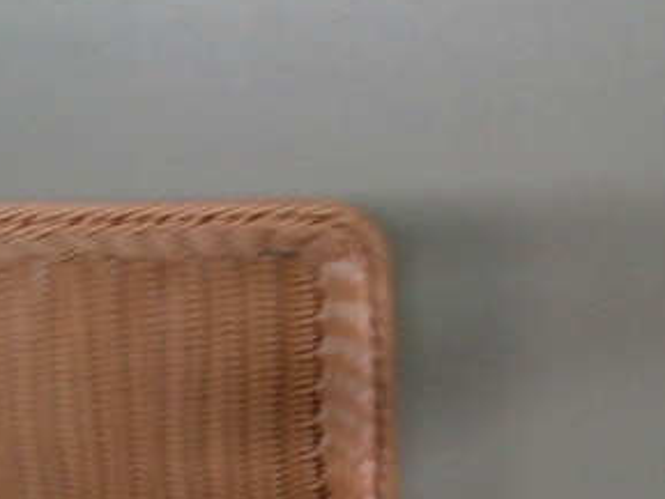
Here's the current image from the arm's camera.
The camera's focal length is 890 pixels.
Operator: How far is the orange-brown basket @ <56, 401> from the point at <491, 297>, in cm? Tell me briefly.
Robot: Going straight from the orange-brown basket @ <56, 401> to the point at <491, 297> covers 25.9cm.
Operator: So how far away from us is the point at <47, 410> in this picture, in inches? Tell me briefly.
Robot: From where the picture was taken, the point at <47, 410> is about 20.2in away.
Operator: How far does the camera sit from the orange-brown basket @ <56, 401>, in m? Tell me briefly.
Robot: The distance between the lens and the orange-brown basket @ <56, 401> is 0.514m.
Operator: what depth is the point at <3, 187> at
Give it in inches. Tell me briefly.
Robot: From the lens, the point at <3, 187> is about 19.3in away.
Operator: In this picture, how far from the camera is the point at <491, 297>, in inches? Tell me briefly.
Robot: Along the camera's viewing axis, the point at <491, 297> is 20.4in out.
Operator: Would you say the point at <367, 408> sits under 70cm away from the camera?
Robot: Yes
